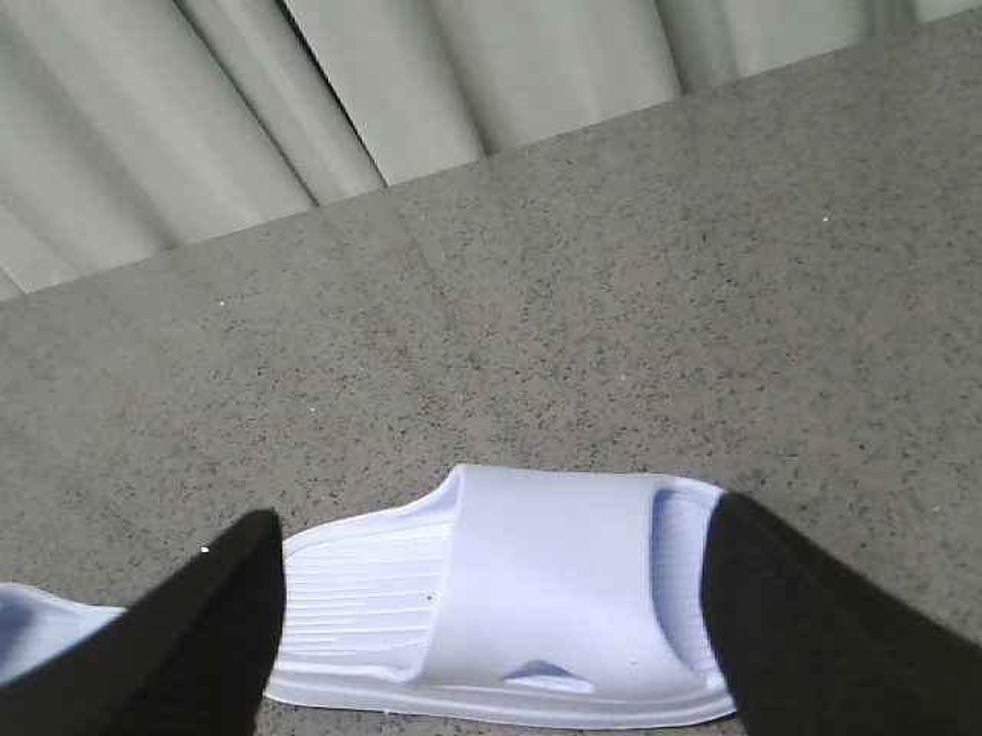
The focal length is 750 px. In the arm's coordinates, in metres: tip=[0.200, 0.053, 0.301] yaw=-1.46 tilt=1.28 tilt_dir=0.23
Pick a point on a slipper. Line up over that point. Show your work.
Slipper: at (519, 597)
Spot straight below the gripper: below the image
Offset right in the image: about -0.045 m
Offset up in the image: about 0.082 m
Image right, in the arm's axes = (cos(yaw), sin(yaw)) = (cos(-1.46), sin(-1.46)) = (0.111, -0.994)
Image up, in the arm's axes = (-sin(yaw), cos(yaw)) = (0.994, 0.111)
Move = offset right * image right + offset up * image up = -0.045 * (0.111, -0.994) + 0.082 * (0.994, 0.111) = (0.077, 0.054) m
New position = tip + move = (0.200, 0.053) + (0.077, 0.054) = (0.277, 0.107) m
Length of the move = sqrt(0.077^2 + 0.054^2) = 0.094 m
Already lined up (within 0.02 m)? 0.094 >= 0.02, so no
